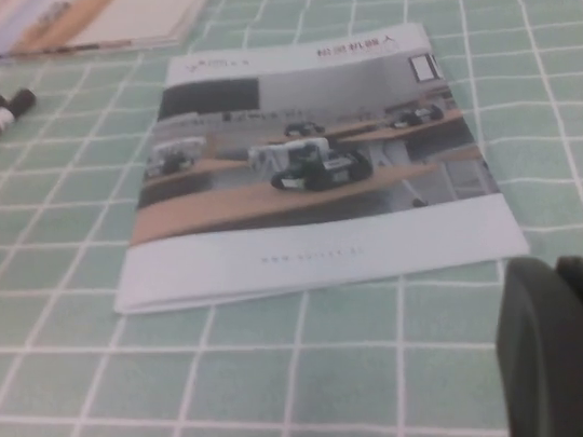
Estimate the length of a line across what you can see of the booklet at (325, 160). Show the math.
Real size ≈ 20.7 cm
Edge pixels: (143, 188), (473, 138)
Size in the image = √((473 - 143)² + (188 - 138)²) = 334 px
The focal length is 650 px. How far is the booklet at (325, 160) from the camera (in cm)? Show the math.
Depth = focal length · real size / size in the image = 650 · 20.7 / 334 = 40.3 cm
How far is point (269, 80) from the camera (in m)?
0.507
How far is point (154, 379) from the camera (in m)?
0.307
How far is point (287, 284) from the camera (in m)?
0.332
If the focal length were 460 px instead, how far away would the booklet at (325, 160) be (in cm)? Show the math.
Depth = focal length · real size / size in the image = 460 · 20.7 / 334 = 28.5 cm
